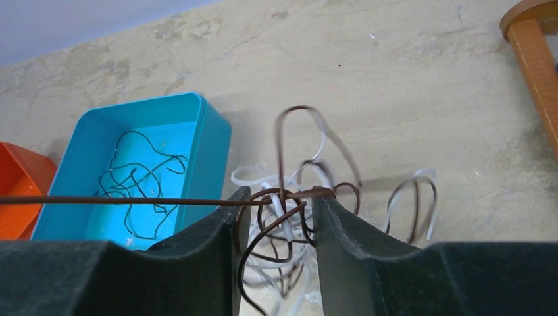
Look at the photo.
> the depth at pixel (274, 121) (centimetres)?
About 32.3 centimetres
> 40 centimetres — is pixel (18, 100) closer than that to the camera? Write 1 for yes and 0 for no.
0
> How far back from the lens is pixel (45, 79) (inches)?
About 21.0 inches
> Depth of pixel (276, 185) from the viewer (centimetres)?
About 29.2 centimetres
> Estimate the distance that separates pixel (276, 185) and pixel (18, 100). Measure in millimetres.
About 573 millimetres
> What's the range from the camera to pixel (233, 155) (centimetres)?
About 32.3 centimetres
